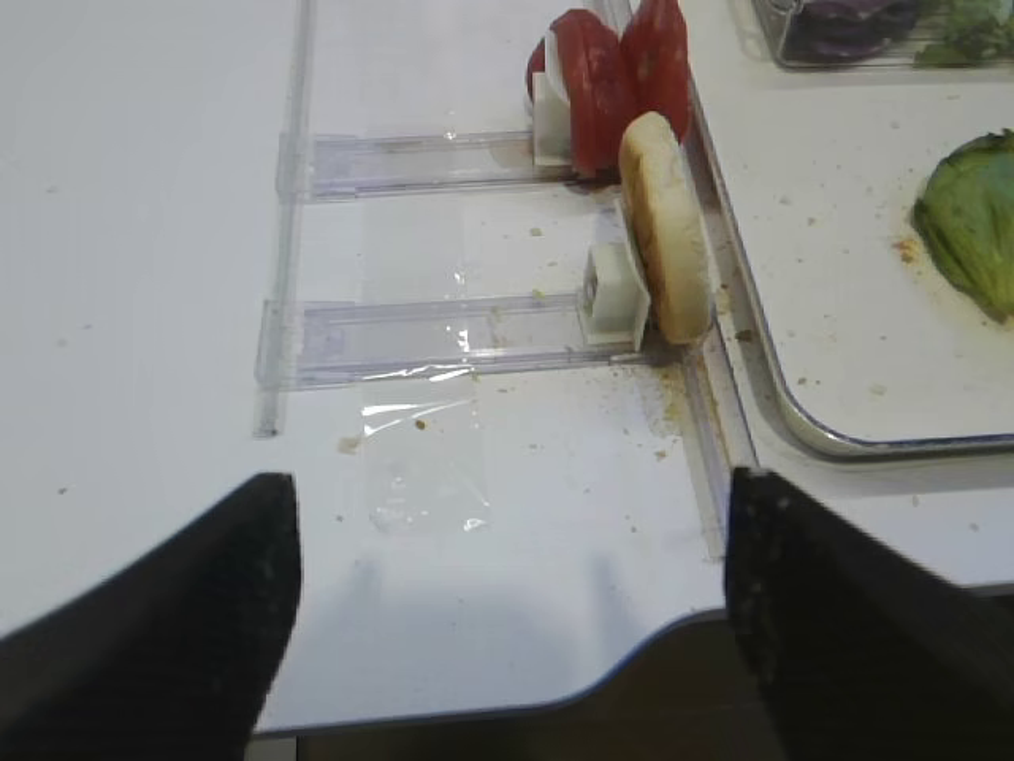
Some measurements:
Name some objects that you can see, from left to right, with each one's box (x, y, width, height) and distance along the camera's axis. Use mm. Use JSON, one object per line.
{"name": "clear acrylic rack", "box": [257, 0, 424, 436], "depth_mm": 357}
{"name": "red tomato", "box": [526, 40, 19, 58], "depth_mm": 372}
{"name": "red tomato", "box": [551, 10, 88, 168], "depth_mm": 329}
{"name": "bread slice", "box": [619, 113, 92, 231], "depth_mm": 251}
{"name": "red tomato", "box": [621, 0, 71, 141], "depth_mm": 344}
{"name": "clear plastic container", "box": [753, 0, 261, 68], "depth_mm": 408}
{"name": "green lettuce", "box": [913, 130, 101, 192], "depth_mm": 337}

